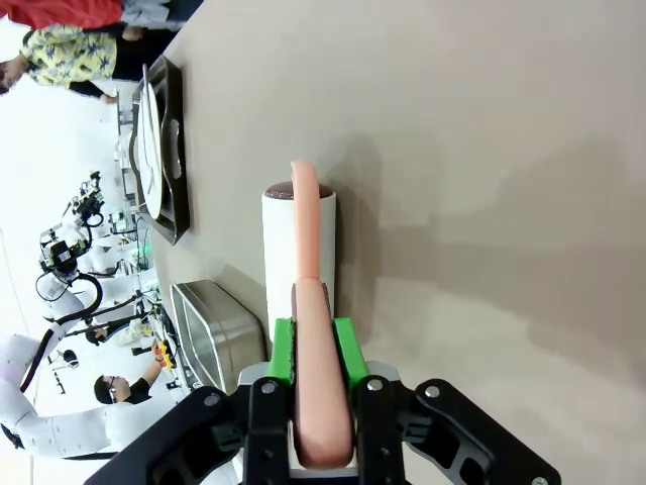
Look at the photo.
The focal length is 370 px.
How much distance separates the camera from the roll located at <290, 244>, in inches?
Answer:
7.9
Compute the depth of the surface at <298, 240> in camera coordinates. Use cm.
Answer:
18.5
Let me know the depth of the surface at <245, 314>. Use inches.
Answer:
14.5
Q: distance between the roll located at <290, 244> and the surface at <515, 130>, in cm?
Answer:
12.9
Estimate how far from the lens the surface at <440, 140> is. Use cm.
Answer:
15.9
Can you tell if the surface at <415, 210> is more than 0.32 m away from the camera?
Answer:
No.
